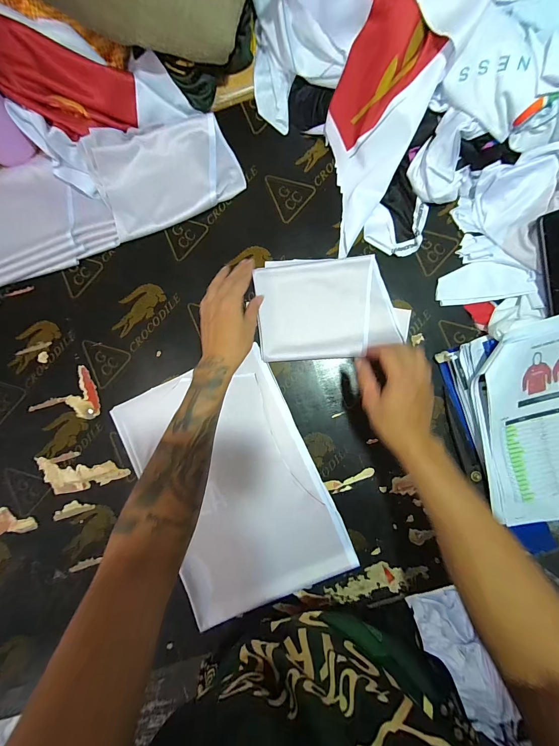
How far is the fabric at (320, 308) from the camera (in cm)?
51.1
